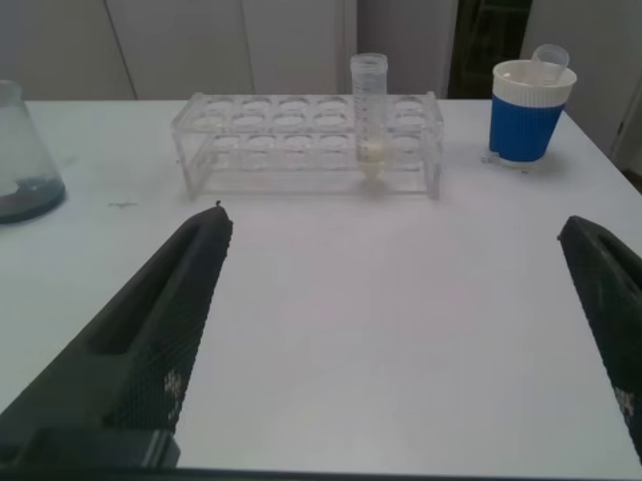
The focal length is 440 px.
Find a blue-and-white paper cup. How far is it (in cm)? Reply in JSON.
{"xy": [527, 104], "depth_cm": 40.7}
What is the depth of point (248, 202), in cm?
40.7
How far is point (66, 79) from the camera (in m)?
1.27
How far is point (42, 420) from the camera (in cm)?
6.4
